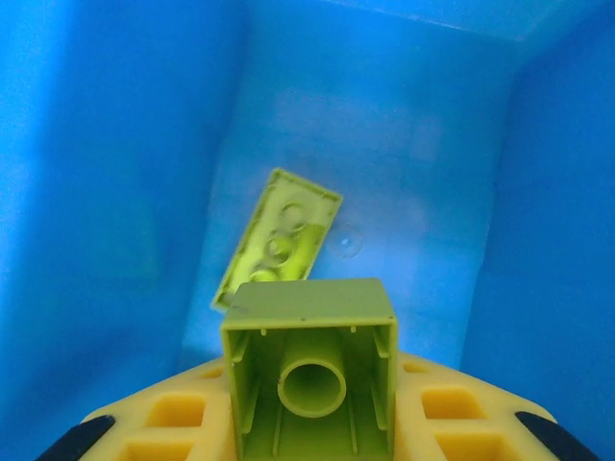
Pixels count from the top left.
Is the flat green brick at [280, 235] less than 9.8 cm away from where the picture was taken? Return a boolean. false
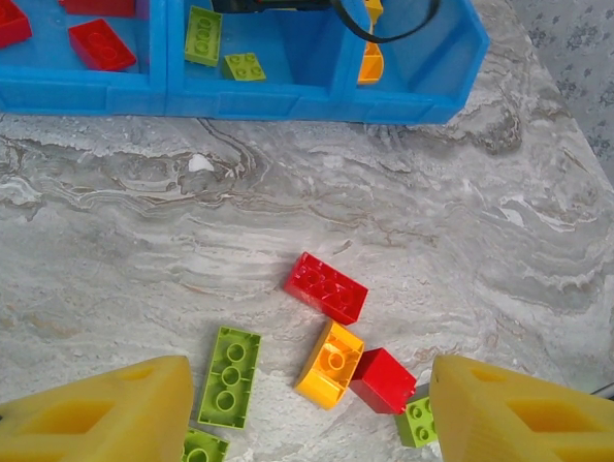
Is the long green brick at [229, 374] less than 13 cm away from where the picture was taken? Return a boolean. false
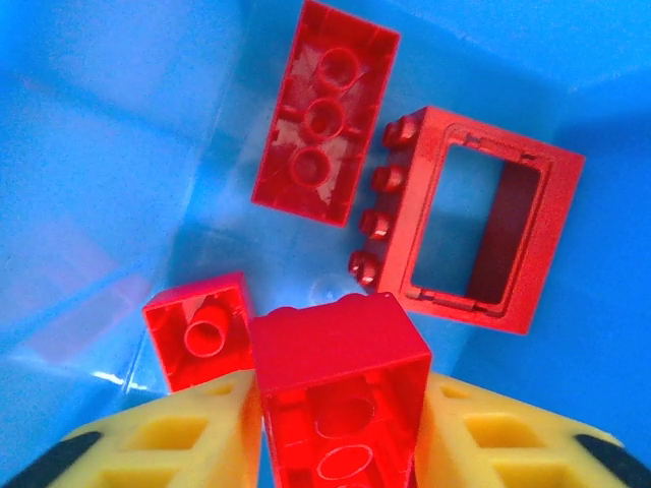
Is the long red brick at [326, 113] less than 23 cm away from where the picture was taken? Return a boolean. true
